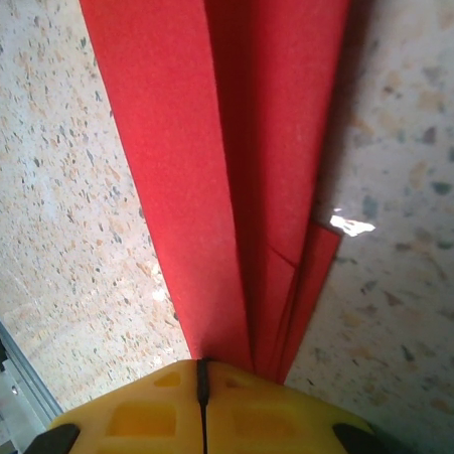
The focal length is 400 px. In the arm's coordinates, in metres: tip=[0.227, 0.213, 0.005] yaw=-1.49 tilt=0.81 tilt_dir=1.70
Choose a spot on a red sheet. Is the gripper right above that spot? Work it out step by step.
Red sheet: pixel (216, 76)
Spot straight below the gripper: (213, 376)
Offset right in the image: about 0.004 m
Offset up in the image: about 0.068 m
Image right, in the arm's axes = (cos(yaw), sin(yaw)) = (cos(-1.49), sin(-1.49)) = (0.081, -0.997)
Image up, in the arm's axes = (-sin(yaw), cos(yaw)) = (0.997, 0.081)
Move = offset right * image right + offset up * image up = 0.004 * (0.081, -0.997) + 0.068 * (0.997, 0.081) = (0.068, 0.002) m
Target = tip + move = (0.227, 0.213) + (0.068, 0.002) = (0.295, 0.215) m
Length of the move = sqrt(0.068^2 + 0.002^2) = 0.068 m
Lined up (within 0.02 m)? 0.068 >= 0.02, so no
